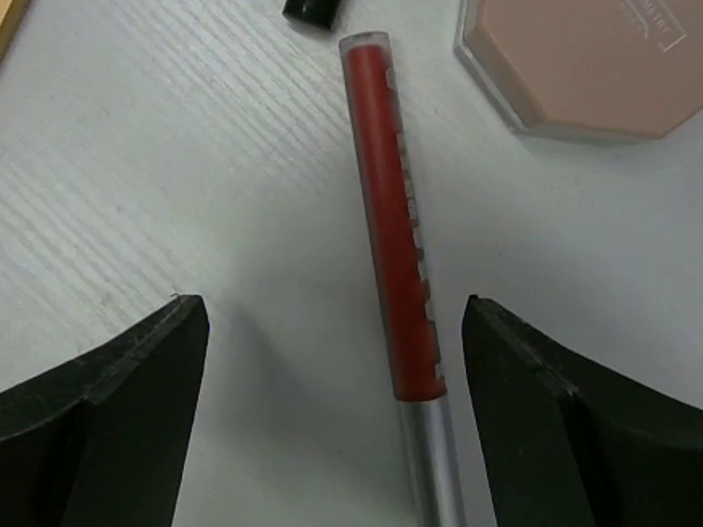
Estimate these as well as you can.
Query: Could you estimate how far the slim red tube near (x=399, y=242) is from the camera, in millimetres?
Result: 159 mm
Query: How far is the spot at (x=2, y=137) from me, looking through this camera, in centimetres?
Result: 16.4 cm
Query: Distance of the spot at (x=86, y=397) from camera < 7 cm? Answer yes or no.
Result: No
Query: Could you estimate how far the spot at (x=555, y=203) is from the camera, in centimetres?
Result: 16.9 cm
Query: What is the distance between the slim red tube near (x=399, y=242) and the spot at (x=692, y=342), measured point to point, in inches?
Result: 3.4 in
